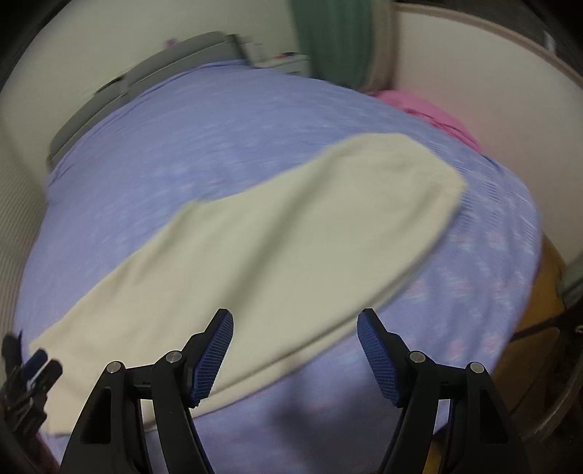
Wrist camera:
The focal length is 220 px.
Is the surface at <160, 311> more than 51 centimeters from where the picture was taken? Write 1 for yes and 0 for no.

0

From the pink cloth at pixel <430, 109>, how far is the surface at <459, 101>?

19.5 centimeters

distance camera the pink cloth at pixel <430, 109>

89.3 centimeters

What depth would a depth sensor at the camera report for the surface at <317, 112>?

40.9 centimeters

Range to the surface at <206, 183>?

32.7 centimeters

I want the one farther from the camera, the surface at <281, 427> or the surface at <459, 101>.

The surface at <459, 101>

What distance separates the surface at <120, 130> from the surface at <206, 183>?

108.9 centimeters

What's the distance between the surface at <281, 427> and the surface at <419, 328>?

14.8 centimeters

